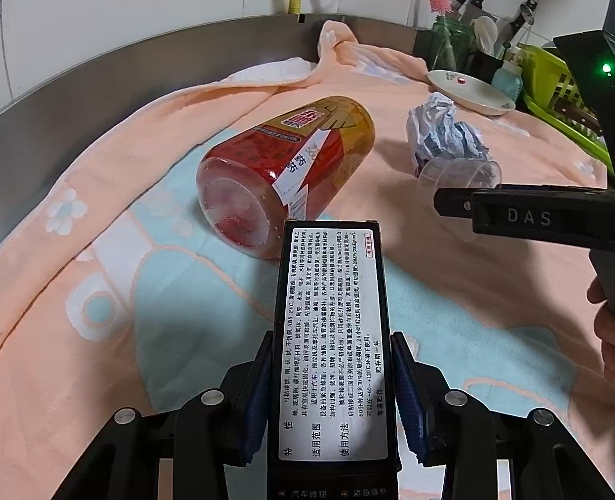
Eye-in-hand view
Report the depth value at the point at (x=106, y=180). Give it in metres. ~0.207 meters
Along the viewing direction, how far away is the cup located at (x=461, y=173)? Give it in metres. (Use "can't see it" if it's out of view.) ~0.210 meters
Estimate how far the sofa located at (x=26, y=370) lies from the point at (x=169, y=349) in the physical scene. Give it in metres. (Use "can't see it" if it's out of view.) can't see it
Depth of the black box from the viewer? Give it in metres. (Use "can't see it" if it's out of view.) ~0.100 meters
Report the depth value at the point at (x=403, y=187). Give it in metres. ~0.253 meters
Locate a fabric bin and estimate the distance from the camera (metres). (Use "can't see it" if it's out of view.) can't see it
